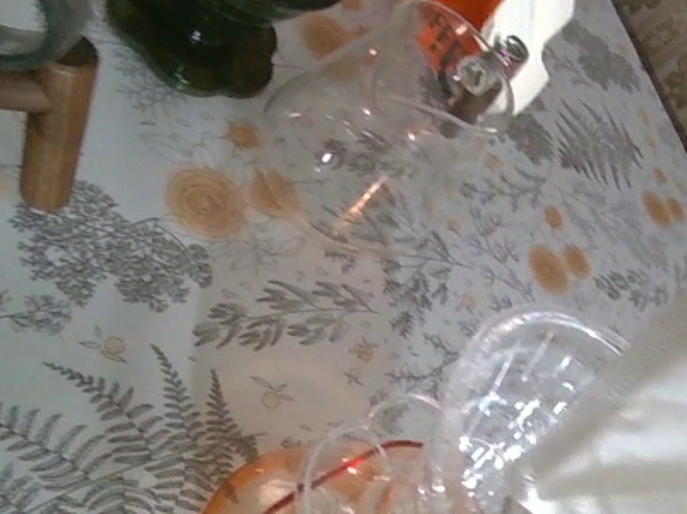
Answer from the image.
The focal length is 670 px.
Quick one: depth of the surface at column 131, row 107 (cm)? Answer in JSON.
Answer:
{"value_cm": 34.4}
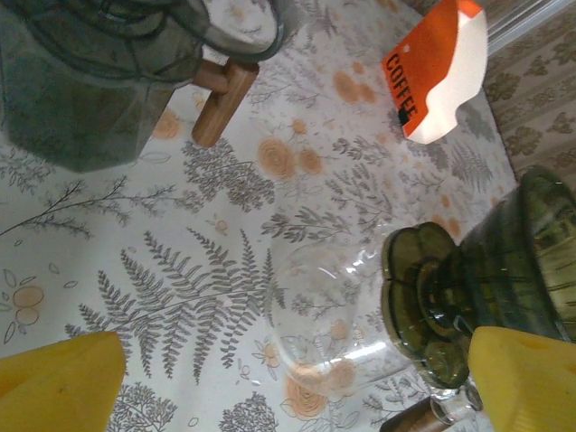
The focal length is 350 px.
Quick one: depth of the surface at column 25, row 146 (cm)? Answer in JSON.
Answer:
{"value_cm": 20.3}
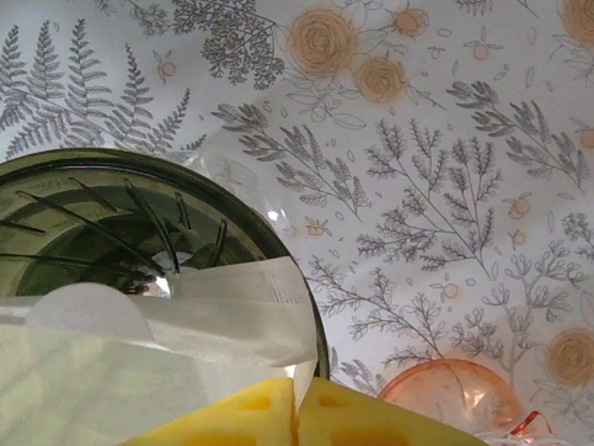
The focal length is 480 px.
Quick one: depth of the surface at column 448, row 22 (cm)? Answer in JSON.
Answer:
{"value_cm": 28.9}
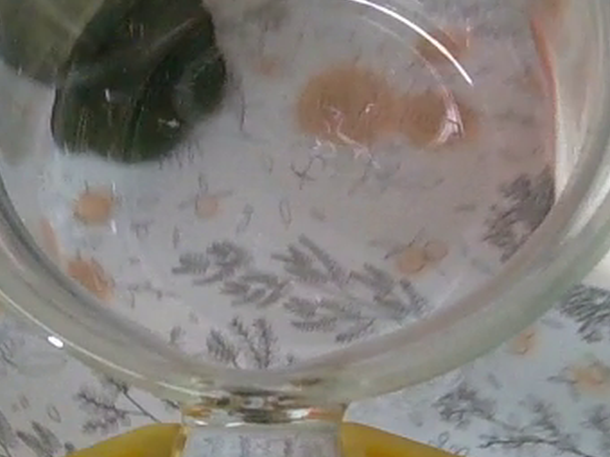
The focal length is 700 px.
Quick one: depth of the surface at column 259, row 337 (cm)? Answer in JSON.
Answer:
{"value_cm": 27.8}
